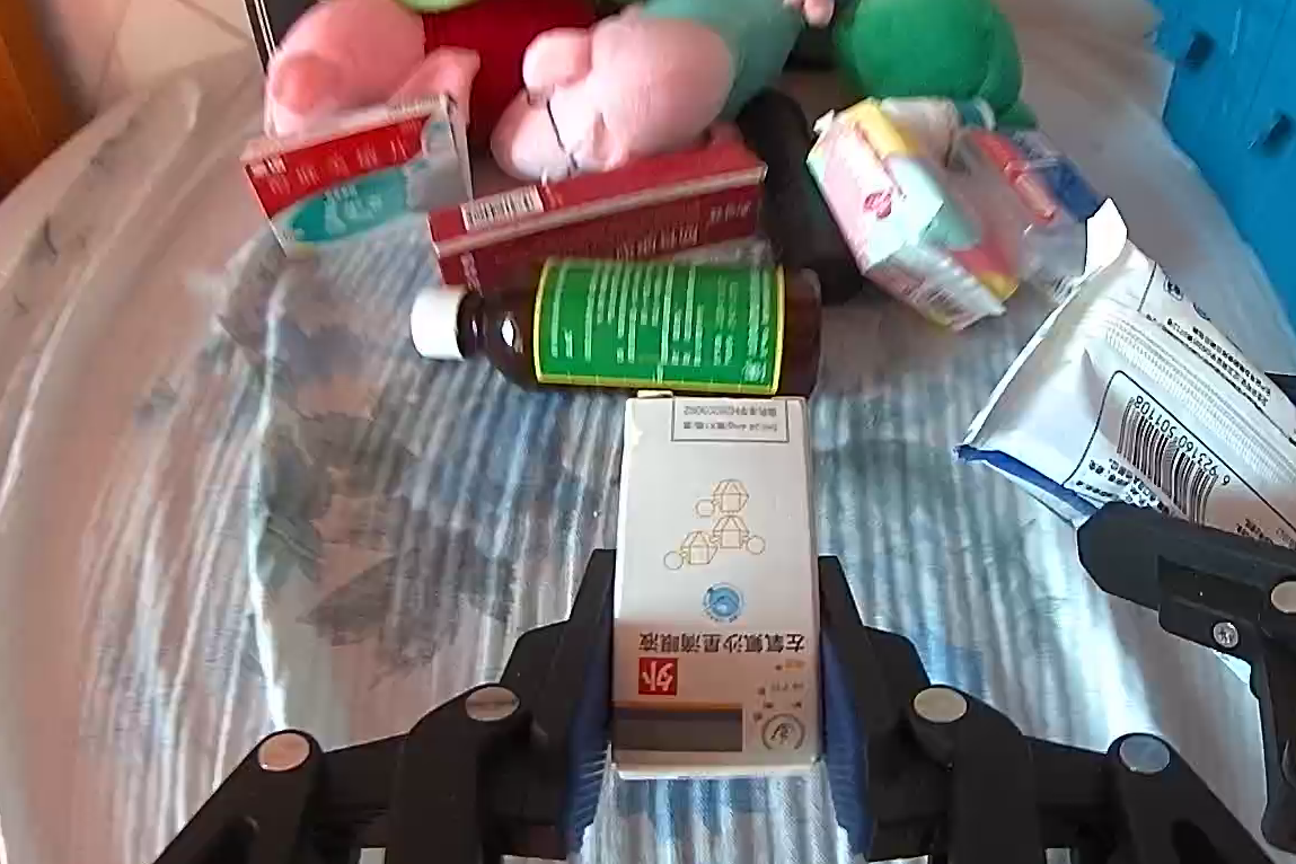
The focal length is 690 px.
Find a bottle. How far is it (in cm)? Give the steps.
Pixel: (600, 324)
Endpoints: (613, 387), (618, 262)
Size in pixels = sqrt((618 - 613)**2 + (387 - 262)**2) = 125 px
Physical size ~ 4.2 cm
Depth = focal length * physical size / size in pixels = 690 * 4.2 / 125 = 23.2 cm
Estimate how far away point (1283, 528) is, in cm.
10.2
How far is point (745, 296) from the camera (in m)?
0.226
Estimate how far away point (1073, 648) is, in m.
0.197
